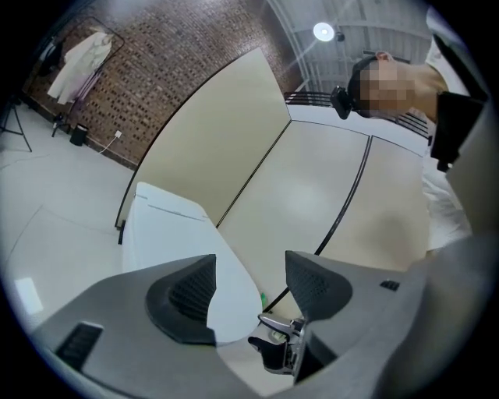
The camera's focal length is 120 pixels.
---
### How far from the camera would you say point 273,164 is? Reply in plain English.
Maybe 1.122 metres.

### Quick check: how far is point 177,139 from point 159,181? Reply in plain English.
Roughly 0.292 metres.

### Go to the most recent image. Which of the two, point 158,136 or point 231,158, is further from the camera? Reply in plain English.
It would be point 231,158.

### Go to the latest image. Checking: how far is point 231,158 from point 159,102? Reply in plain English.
~1.728 metres

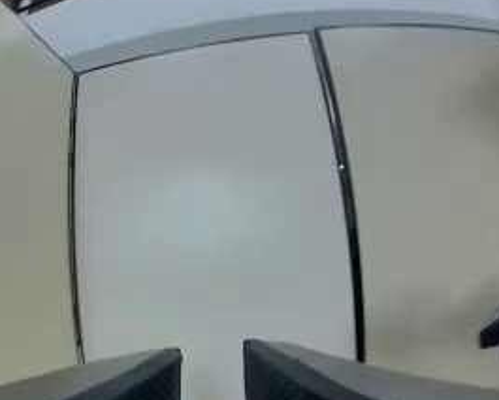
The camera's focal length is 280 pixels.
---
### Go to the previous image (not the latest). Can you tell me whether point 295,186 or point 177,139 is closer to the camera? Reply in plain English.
Point 177,139 is in front.

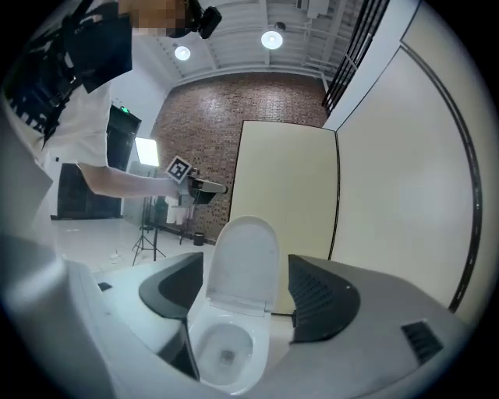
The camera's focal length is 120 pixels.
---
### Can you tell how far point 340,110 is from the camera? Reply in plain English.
1.483 metres or so.

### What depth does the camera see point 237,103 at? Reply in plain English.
It's about 2.758 metres away.

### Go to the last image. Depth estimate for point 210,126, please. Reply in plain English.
Roughly 2.794 metres.

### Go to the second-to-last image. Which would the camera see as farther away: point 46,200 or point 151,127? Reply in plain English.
It would be point 151,127.

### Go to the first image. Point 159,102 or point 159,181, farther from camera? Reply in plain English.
The farther one is point 159,102.

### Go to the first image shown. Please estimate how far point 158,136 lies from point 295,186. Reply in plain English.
Roughly 1.012 metres.

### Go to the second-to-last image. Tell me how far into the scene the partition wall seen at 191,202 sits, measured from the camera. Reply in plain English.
Estimated at 0.837 metres.

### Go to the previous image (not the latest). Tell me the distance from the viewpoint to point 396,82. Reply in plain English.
Approximately 0.885 metres.

